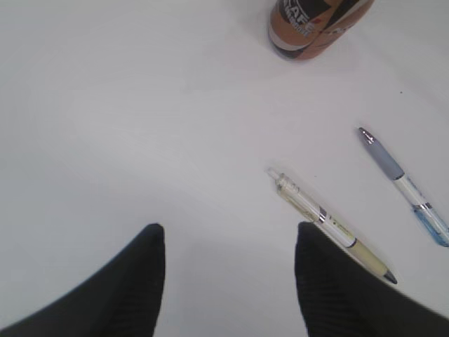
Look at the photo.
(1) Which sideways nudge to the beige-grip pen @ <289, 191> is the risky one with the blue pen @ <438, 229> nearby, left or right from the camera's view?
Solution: right
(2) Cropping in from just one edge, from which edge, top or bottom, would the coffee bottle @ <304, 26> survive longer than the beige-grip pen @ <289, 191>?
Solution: bottom
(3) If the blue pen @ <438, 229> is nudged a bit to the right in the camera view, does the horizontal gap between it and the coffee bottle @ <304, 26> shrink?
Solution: no
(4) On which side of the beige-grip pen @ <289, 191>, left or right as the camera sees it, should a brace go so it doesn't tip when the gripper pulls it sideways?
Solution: left
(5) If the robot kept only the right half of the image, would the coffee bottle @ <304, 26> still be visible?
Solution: yes
